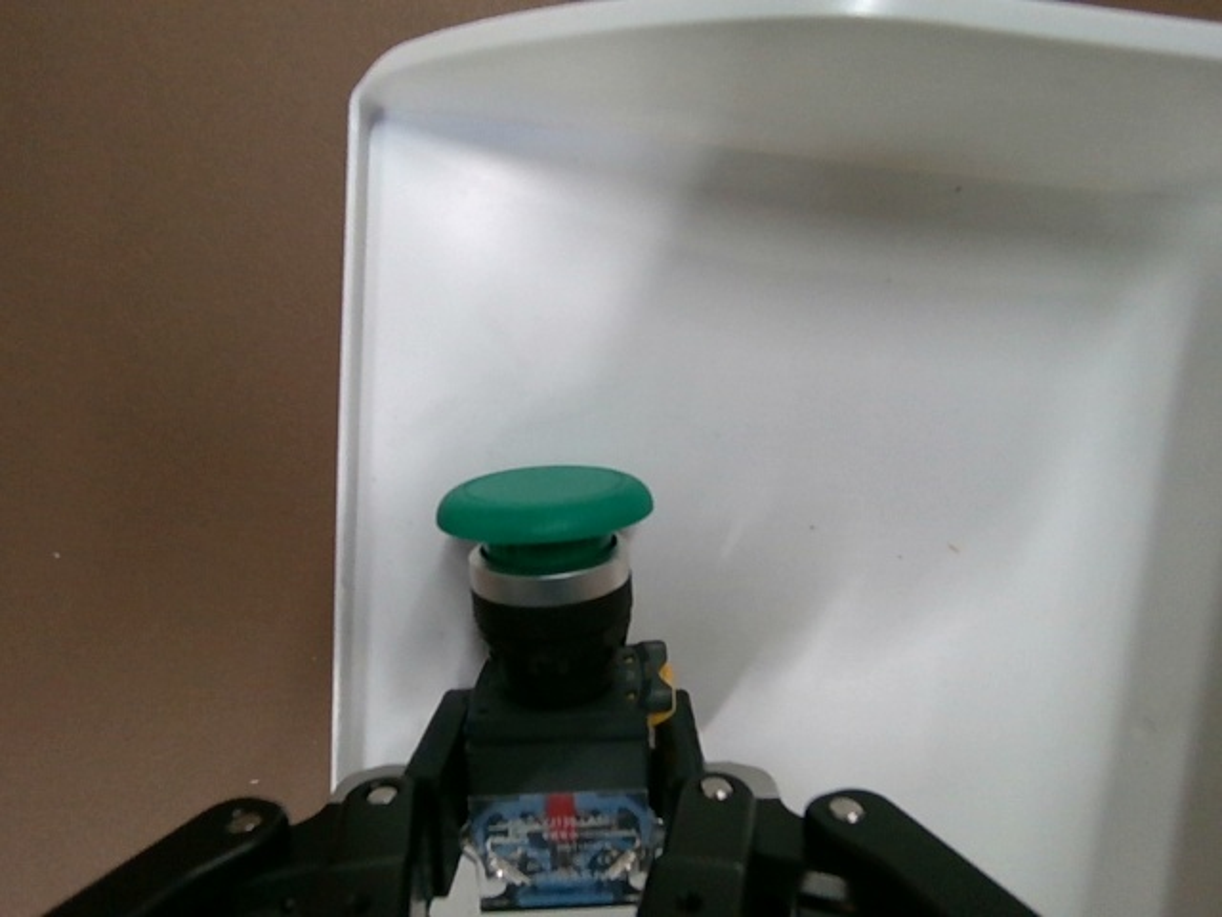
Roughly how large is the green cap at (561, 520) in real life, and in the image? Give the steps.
Real span ≈ 3.6 cm
Edge pixels: (438, 520), (638, 520)
Span in the image = 638 − 438 = 200 px
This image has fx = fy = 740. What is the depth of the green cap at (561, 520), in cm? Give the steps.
Depth = focal length × real span / span in the image = 740 × 3.6 / 200 = 13.3 cm
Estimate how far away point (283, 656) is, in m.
0.237
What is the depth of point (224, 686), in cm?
23.7
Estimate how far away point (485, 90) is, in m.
0.128
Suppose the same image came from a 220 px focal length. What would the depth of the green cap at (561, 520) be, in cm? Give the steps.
Depth = focal length × real span / span in the image = 220 × 3.6 / 200 = 4.0 cm
